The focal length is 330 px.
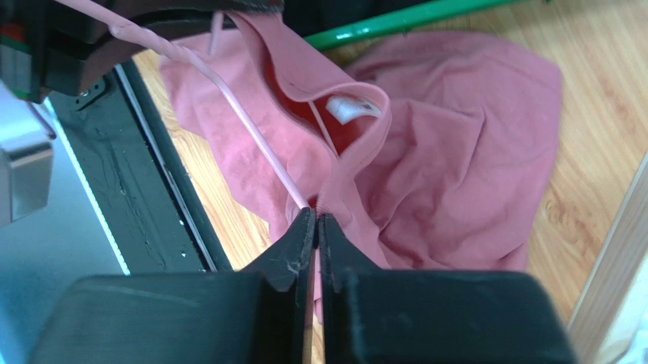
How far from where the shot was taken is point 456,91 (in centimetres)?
31.7

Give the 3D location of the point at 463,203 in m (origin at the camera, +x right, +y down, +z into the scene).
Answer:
(0.137, 0.022, 0.310)

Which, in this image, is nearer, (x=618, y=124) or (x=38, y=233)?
(x=618, y=124)

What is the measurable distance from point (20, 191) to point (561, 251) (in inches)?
15.53

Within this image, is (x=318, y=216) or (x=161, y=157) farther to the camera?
(x=161, y=157)

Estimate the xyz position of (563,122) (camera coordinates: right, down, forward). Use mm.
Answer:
(228, -55, 303)

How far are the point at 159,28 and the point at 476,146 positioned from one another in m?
0.271

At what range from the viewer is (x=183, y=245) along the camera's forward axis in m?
0.437

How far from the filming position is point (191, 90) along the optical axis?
360mm

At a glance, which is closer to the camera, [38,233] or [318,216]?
[318,216]

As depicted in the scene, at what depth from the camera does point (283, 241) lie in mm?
103

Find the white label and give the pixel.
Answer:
(350,109)

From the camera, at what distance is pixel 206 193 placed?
16.52 inches

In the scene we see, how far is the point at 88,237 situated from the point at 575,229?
2.006 ft

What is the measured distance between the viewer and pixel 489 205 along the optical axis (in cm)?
30.6

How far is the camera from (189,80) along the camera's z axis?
362 mm

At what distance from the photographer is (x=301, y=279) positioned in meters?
0.075

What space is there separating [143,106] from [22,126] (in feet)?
1.347
